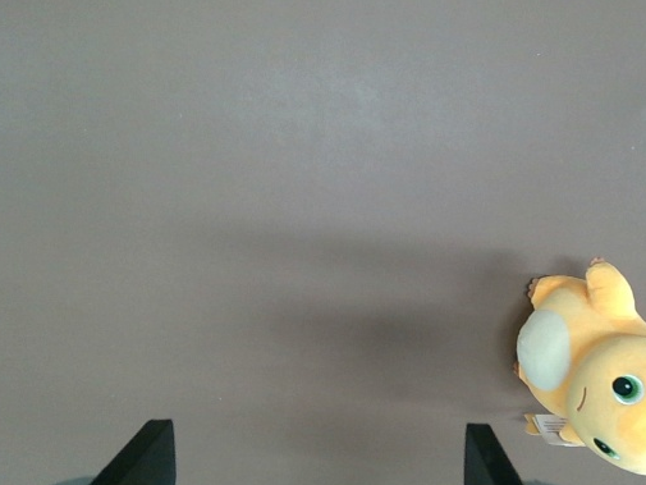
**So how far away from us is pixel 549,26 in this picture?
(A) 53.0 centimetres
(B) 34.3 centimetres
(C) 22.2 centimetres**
(A)

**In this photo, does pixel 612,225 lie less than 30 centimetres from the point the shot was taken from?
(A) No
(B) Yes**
(A)

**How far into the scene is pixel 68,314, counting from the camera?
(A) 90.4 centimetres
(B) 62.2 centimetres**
(B)

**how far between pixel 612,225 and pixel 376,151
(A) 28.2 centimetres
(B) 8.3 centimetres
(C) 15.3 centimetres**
(A)

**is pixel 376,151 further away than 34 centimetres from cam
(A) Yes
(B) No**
(A)

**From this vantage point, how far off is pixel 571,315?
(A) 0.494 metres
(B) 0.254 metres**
(A)

